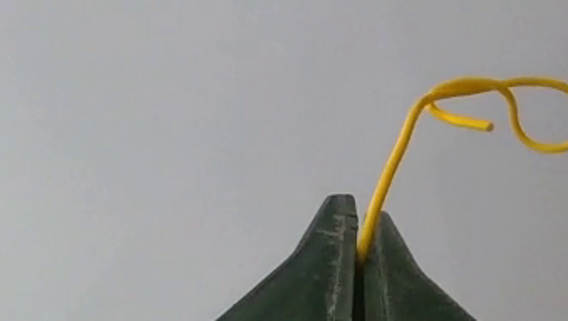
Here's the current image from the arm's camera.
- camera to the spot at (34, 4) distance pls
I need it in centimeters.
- 64.7 centimeters
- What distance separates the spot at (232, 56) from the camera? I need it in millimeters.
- 639 millimeters
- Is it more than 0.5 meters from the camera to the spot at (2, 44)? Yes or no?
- yes
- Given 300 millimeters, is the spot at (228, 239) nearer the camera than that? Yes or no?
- no
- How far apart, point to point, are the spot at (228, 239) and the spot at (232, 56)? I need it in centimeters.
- 16.2 centimeters
